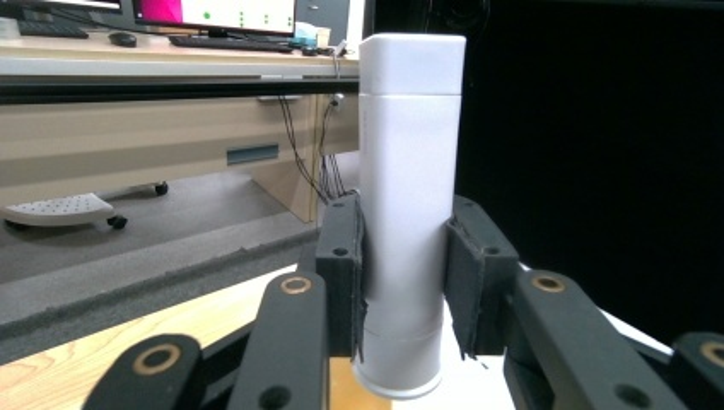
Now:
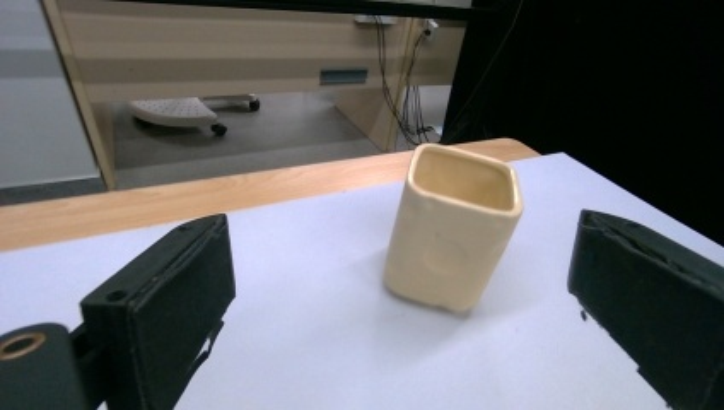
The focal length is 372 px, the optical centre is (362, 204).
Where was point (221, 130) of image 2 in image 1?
[120, 223]
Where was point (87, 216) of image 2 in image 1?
out of view
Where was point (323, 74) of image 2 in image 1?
[230, 154]
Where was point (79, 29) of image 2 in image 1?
out of view
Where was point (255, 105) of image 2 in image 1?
[162, 188]
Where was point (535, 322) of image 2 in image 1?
out of view
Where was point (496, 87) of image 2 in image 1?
hidden
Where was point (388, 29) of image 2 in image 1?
[293, 103]
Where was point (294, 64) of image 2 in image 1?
[195, 147]
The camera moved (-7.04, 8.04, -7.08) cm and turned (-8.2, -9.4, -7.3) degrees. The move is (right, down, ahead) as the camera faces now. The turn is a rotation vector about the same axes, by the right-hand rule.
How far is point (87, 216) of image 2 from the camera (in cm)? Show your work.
Same point in image 1: out of view, so can't triangulate
Estimated depth ≈ 36.4 cm
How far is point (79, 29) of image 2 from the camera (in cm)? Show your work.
Same point in image 1: out of view, so can't triangulate
Estimated depth ≈ 102.8 cm
